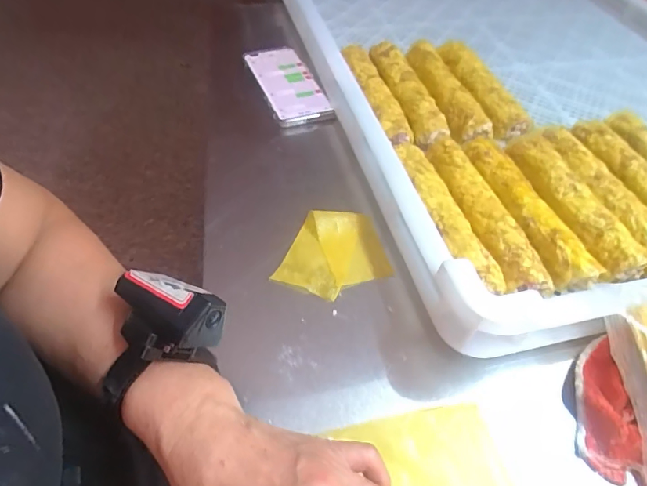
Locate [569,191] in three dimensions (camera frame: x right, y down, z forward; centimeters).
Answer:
(24.3, -5.1, 44.0)

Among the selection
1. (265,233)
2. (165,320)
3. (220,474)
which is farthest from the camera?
(265,233)

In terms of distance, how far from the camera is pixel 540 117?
22.58 inches

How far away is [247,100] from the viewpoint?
58.9 centimetres

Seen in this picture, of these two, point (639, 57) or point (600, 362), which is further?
point (639, 57)

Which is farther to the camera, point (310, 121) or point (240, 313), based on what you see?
point (310, 121)

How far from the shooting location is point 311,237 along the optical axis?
43.4 centimetres

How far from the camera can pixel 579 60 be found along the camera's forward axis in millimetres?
657

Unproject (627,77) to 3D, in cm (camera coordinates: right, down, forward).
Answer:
(42.4, -23.1, 62.2)

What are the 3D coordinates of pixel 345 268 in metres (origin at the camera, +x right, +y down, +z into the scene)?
(0.021, 0.024, 0.412)

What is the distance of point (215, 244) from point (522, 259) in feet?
0.904

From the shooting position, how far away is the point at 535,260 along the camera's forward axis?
1.235 ft

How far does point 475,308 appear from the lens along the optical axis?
31.5 cm

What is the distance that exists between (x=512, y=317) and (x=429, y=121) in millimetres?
264

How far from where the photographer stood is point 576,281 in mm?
377

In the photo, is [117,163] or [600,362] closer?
[600,362]

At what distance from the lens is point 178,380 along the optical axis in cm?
26.5

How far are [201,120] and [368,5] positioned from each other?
1.067 metres

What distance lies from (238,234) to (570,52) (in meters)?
0.581

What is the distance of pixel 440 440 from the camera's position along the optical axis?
1.032 ft

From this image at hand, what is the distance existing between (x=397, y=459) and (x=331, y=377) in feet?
0.246

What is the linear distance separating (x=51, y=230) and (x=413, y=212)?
0.945ft

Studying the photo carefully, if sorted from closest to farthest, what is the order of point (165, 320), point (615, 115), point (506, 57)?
point (165, 320) → point (615, 115) → point (506, 57)
